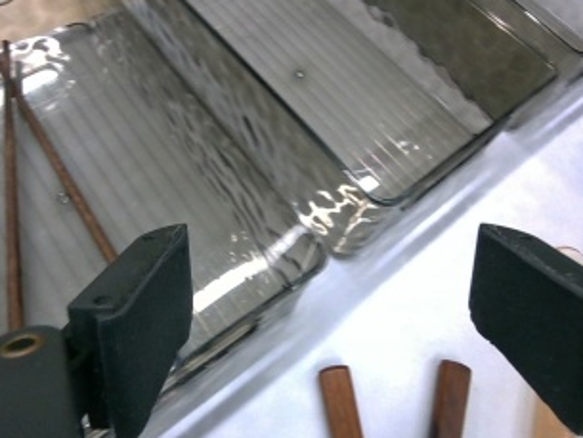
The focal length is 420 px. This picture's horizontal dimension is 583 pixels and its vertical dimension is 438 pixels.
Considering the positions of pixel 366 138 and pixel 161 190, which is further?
pixel 366 138

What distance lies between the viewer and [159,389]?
8.0 cm

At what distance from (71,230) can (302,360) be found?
0.483 ft

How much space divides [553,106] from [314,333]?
27.2 centimetres

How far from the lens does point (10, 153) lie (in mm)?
249

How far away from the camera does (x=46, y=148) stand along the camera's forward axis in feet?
0.83

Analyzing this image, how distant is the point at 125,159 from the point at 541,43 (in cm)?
26.6

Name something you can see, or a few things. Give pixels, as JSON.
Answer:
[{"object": "bin floor", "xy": [211, 134]}]

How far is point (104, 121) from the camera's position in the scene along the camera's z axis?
267mm

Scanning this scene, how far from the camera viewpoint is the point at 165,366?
83 millimetres

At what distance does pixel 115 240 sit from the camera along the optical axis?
235mm

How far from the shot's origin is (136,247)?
86 mm

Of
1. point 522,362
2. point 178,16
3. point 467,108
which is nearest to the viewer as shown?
point 522,362

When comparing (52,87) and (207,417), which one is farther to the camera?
(52,87)

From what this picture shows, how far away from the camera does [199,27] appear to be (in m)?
0.22

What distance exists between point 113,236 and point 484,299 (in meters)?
0.20

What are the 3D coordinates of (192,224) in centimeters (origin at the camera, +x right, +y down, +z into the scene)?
(-5.8, 0.3, 24.5)

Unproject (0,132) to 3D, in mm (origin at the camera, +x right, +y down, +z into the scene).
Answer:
(-177, -52, 255)
